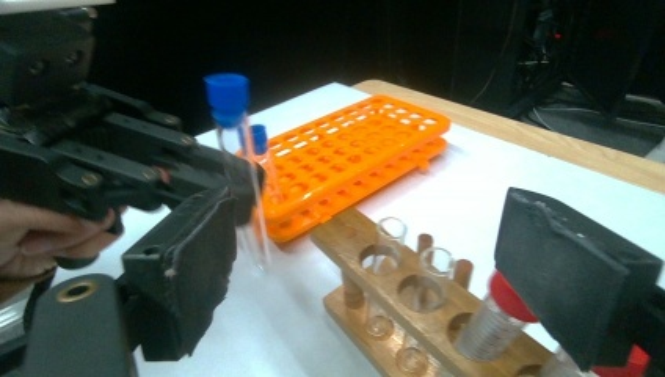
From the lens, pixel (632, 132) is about 1.527 m away.
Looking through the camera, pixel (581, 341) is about 0.066 m away.
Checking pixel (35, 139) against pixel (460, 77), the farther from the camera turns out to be pixel (460, 77).
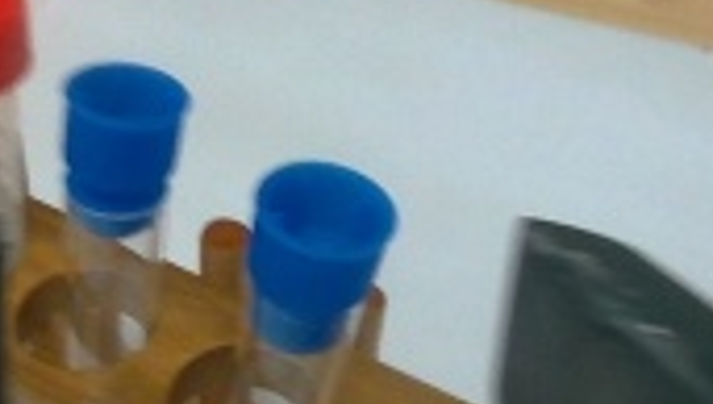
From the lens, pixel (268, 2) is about 0.403 m away.
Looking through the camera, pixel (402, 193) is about 0.305 m away.
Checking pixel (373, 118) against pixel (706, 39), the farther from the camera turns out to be pixel (706, 39).
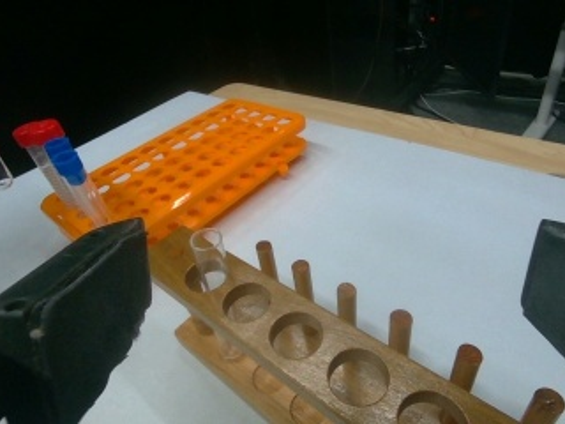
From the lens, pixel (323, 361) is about 0.149 m away.
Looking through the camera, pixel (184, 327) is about 0.259 m away.
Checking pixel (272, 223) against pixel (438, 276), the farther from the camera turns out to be pixel (272, 223).
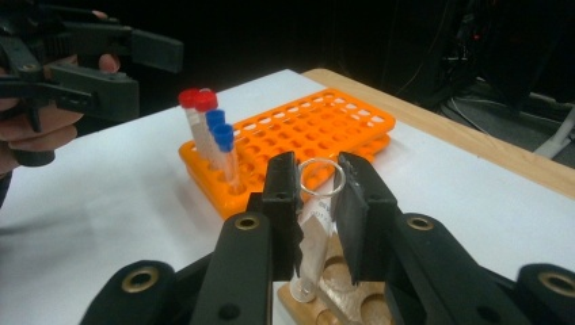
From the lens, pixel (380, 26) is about 1.439 m away.
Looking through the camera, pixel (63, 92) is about 0.146 m away.
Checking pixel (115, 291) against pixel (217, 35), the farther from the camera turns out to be pixel (217, 35).
